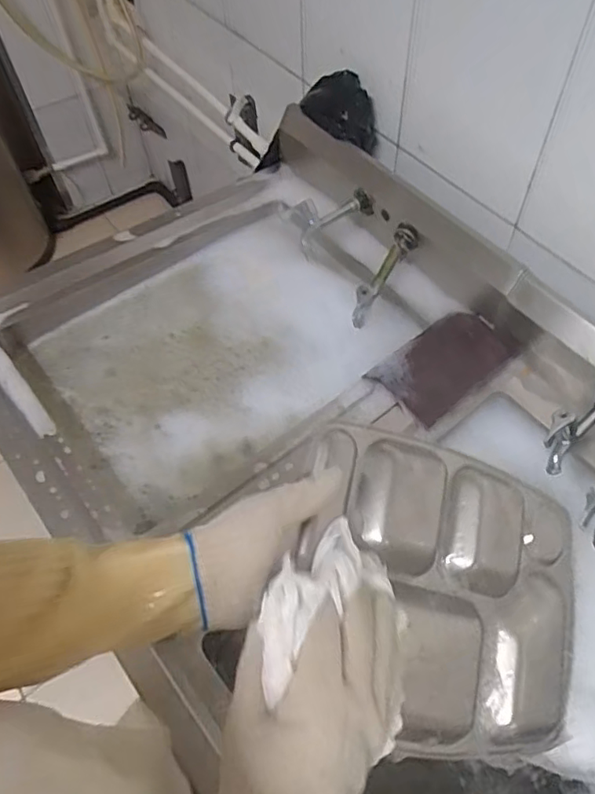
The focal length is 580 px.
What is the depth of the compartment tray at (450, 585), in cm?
54.3
